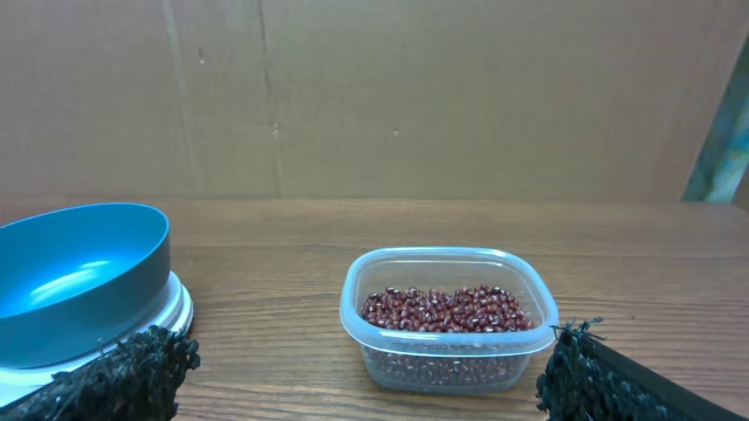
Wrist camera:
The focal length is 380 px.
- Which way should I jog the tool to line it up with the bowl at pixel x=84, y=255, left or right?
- left
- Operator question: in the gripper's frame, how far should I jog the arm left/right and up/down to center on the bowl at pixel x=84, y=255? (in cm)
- left: 28.4cm; down: 12.5cm
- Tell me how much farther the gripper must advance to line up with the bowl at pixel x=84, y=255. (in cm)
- 24.5cm
